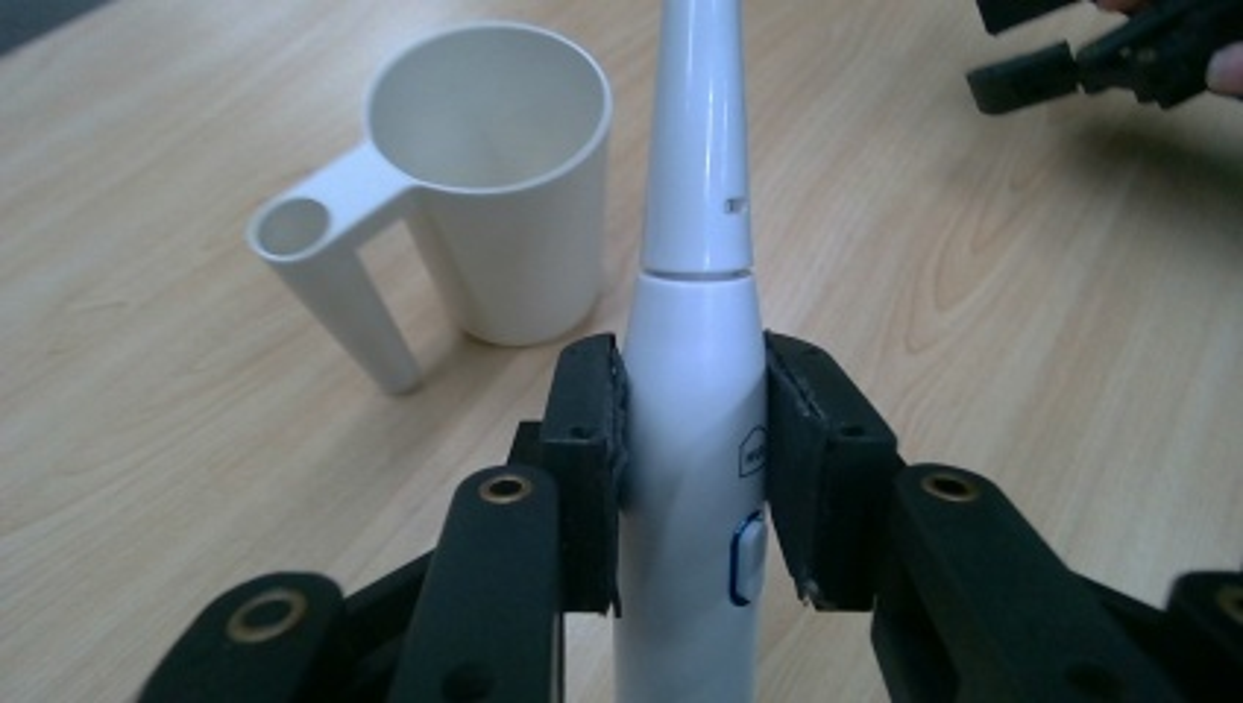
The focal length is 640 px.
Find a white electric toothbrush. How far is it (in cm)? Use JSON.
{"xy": [693, 484], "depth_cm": 9.2}
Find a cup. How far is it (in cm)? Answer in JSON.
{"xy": [476, 162], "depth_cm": 24.7}
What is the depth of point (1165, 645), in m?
0.06
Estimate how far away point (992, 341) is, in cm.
26.9
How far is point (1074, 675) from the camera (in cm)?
4.8
